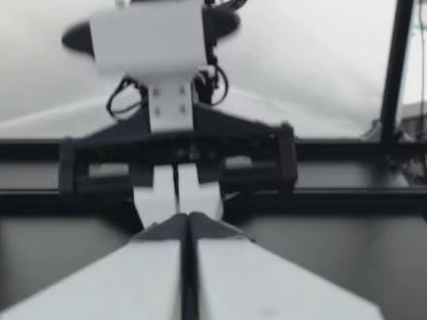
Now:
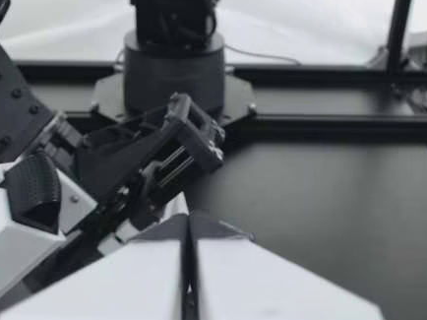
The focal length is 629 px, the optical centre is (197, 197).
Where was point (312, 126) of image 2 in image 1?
[311, 198]
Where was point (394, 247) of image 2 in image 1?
[392, 318]
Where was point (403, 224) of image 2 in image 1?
[401, 295]
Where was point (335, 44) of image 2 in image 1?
[332, 118]
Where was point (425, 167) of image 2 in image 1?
[421, 237]
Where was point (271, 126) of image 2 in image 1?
[271, 199]
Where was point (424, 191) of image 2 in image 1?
[421, 261]
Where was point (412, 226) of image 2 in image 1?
[410, 297]
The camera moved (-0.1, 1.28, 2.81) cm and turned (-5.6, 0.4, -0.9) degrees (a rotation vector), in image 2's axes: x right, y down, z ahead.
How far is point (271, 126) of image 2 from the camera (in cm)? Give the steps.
Same point in image 1: (271, 199)
Lens distortion: small
Without the rotation = (271, 199) rotated by (5.6, -0.4, 0.9) degrees = (267, 139)
Disparity in y = 139 − 126 = 13 px
Pixels from centre = 139 − 197 = -58 px
Depth = (focal length × move down − pixels from centre × move ahead) / disparity = (629 × 1.28 − (-58) × 2.81) / 13 = (805.12 − (-162.98)) / 13 = 968.1 / 13 = 74.5 cm
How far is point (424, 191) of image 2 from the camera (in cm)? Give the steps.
Same point in image 1: (421, 261)
Lens distortion: small
Without the rotation = (421, 261) rotated by (5.6, -0.4, 0.9) degrees = (414, 203)
Disparity in y = 203 − 191 = 12 px
Pixels from centre = 203 − 197 = 6 px
Depth = (focal length × move down − pixels from centre × move ahead) / disparity = (629 × 1.28 − 6 × 2.81) / 12 = (805.12 − 16.86) / 12 = 788.26 / 12 = 65.7 cm
